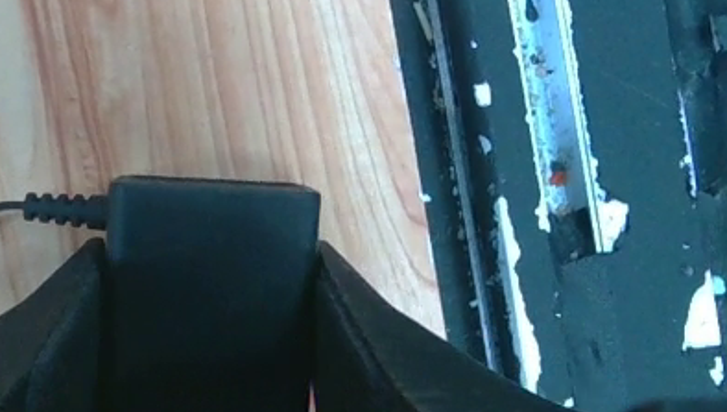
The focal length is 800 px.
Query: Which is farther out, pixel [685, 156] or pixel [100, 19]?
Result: Pixel [685, 156]
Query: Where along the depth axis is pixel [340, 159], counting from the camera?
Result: 0.154 m
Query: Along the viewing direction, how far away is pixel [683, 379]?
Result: 0.171 m
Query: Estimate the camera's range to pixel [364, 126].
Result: 0.155 m
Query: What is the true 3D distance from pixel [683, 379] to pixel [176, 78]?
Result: 0.115 m
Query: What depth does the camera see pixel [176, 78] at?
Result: 0.147 m
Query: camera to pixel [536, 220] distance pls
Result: 0.164 m
